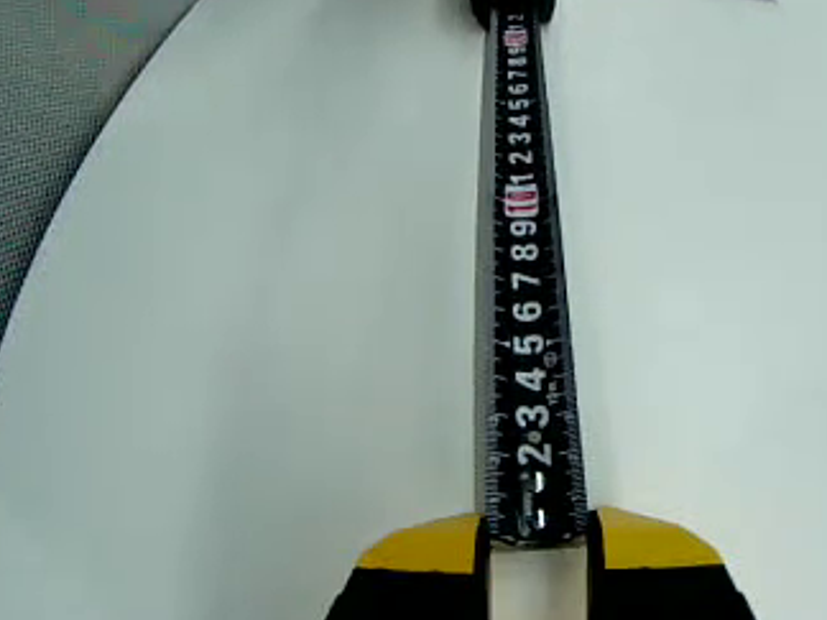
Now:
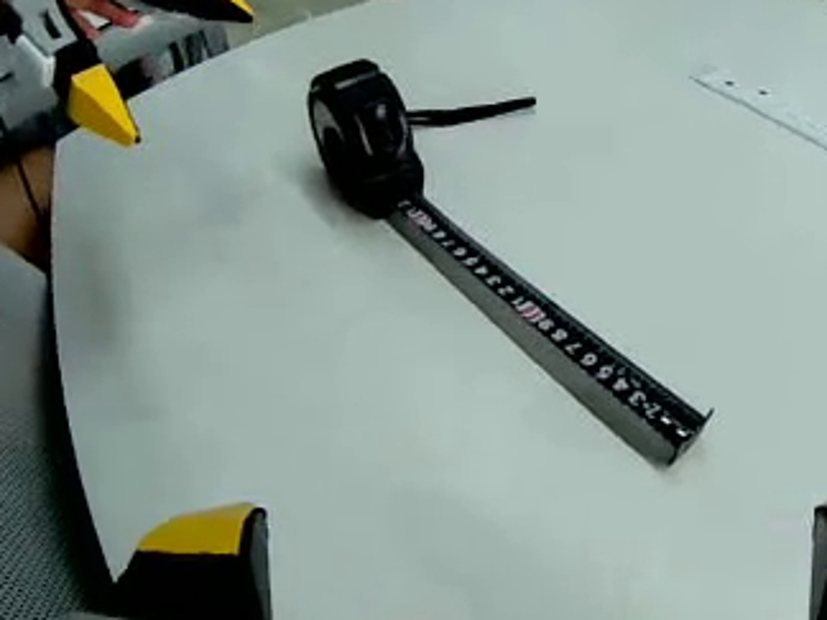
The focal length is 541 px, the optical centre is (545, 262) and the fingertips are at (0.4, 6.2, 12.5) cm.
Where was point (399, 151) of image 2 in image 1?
out of view
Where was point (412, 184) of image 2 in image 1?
[539, 0]
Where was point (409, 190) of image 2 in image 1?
[533, 5]
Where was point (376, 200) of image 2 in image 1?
[482, 0]
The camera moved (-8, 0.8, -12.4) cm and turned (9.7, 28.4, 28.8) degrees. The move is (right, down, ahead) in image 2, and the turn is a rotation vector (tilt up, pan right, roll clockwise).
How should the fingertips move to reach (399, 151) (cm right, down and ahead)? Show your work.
In image 1: out of view, so can't triangulate
Depth ≈ 31.2 cm
Right of the camera ≈ -8.7 cm
Down from the camera ≈ -6.6 cm
From the fingertips = (right, down, depth) − fingertips = (-8.7, -6.6, 31.2) − (0.4, 6.2, 12.5) = (-9.1, -12.8, 18.7) cm
Would closing now pinch that exact spot? no
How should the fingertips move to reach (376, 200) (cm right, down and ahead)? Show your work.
In image 1: (482, 0)
Lens distortion: large, but it mostly cancels out here
With the camera's turn undone = (482, 0) rotated by (-9.7, -28.4, -28.8) degrees = (60, 199)
Shift in x = 60 − 376 = -316 px
Pixels from centre = 60 − 545 = -485 px
Depth = (focal length × move right − pixels from centre × move ahead) / shift = (541 × (-8) − (-485) × (-12.4)) / (-316) = (-4328 − 6014) / (-316) = -10342 / (-316) = 32.7 cm
Right of the camera ≈ -10.6 cm
Down from the camera ≈ -3.9 cm
From the fingertips = (right, down, depth) − fingertips = (-10.6, -3.9, 32.7) − (0.4, 6.2, 12.5) = (-11.0, -10.1, 20.2) cm
Would closing now pinch that exact spot? no
